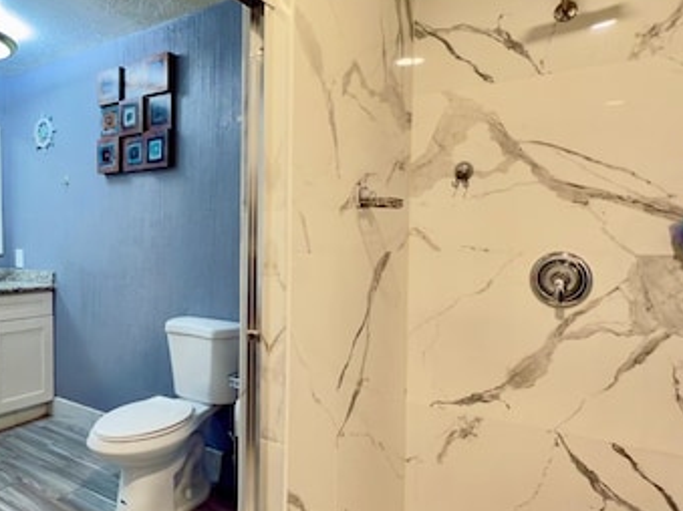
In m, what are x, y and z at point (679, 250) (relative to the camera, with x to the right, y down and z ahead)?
(0.94, -0.01, 1.65)

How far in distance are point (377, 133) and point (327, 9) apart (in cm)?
44

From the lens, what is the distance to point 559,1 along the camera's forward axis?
174cm

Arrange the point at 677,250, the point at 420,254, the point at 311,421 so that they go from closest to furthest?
1. the point at 311,421
2. the point at 677,250
3. the point at 420,254

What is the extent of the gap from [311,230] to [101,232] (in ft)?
5.88

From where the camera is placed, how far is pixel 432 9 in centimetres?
192

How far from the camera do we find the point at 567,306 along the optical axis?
1.77 metres

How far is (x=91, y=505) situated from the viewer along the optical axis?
194 centimetres

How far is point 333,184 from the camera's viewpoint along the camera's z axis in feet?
4.67

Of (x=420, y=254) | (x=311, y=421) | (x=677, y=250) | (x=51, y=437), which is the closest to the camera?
(x=311, y=421)

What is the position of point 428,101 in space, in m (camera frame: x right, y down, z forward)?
(0.29, -0.57, 1.92)

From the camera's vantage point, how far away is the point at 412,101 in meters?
1.93

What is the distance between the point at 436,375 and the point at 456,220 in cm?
58

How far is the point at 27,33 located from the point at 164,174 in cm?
109

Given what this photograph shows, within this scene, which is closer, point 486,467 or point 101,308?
point 486,467

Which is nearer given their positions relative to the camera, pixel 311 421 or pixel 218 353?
pixel 311 421

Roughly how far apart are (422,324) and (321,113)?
951mm

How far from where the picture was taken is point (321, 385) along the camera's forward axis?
1.39 metres

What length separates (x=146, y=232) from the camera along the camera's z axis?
2447mm

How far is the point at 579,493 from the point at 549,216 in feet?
2.94

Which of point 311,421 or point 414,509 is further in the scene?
point 414,509

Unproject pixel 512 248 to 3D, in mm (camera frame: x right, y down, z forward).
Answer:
(551, -23, 1831)

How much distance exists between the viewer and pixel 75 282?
8.81ft
